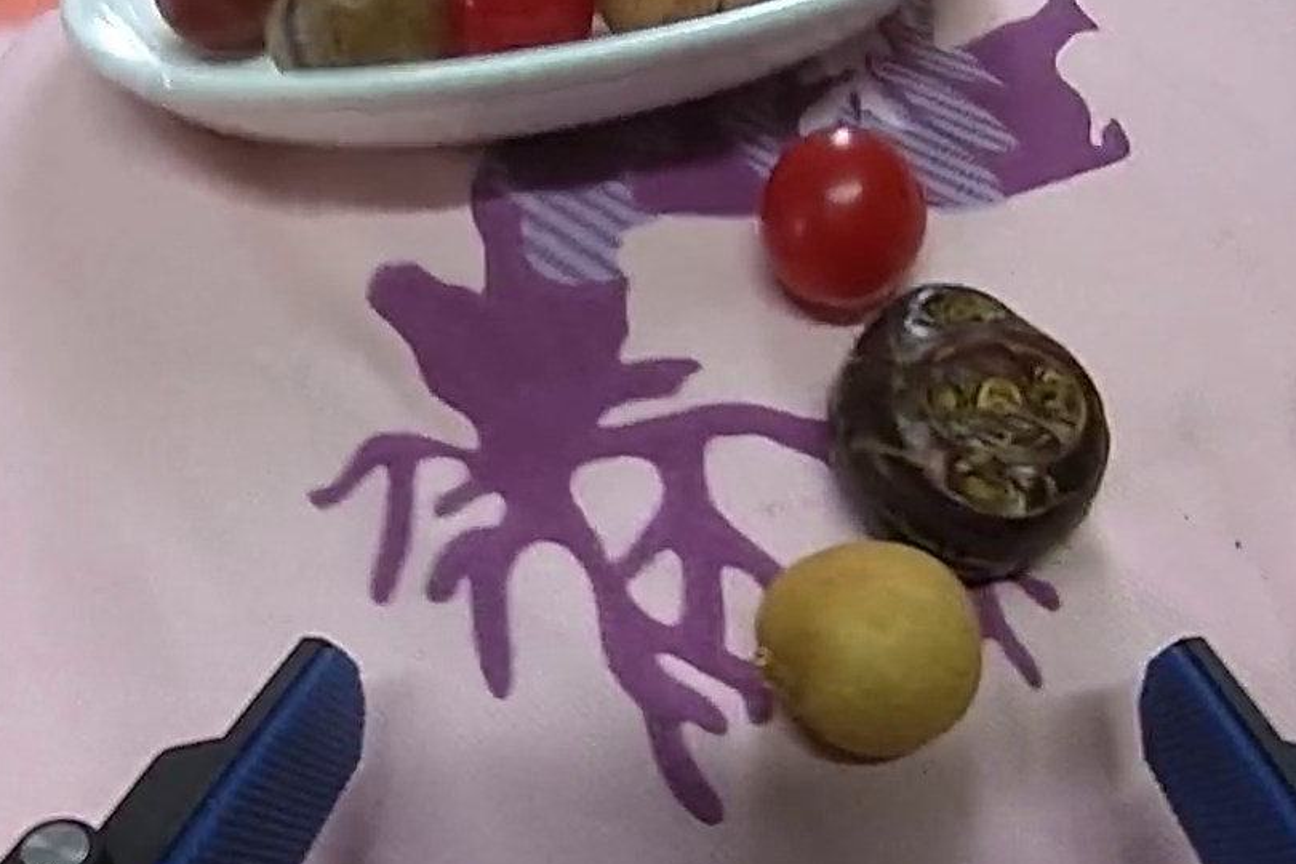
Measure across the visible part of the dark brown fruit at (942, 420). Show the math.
Real size: about 4.0 cm
Opposite edges: (842, 366), (1092, 500)
Size in pixels = sqrt((1092 - 842)^2 + (500 - 366)^2) = 284 px
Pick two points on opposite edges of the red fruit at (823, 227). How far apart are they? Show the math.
Real size: about 2.8 cm
Opposite edges: (767, 248), (922, 193)
Size in pixels = sqrt((922 - 767)^2 + (248 - 193)^2) = 164 px
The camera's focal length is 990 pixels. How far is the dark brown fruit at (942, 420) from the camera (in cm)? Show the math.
Distance = focal length * real size / size in pixels = 990 * 4.0 / 284 = 13.9 cm
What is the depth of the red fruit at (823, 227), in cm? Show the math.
Distance = focal length * real size / size in pixels = 990 * 2.8 / 164 = 16.9 cm
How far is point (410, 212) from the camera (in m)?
0.185
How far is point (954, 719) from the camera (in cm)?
11.6
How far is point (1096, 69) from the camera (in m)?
0.224
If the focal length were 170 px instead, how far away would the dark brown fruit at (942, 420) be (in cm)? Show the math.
Distance = focal length * real size / size in pixels = 170 * 4.0 / 284 = 2.4 cm
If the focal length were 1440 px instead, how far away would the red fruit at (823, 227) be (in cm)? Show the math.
Distance = focal length * real size / size in pixels = 1440 * 2.8 / 164 = 24.6 cm
